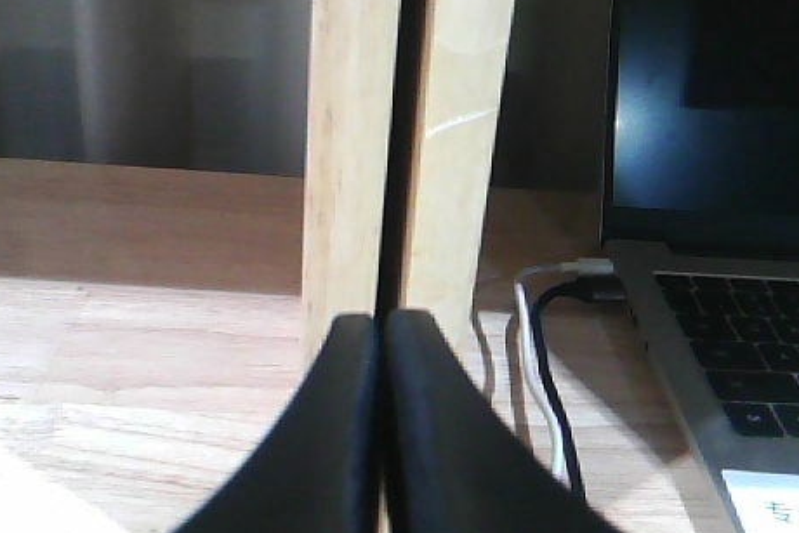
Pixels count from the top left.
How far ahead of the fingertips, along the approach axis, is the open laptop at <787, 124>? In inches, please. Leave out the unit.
12.4
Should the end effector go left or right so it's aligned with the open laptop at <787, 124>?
right
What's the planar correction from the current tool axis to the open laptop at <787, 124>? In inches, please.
right 8.5 and down 3.0
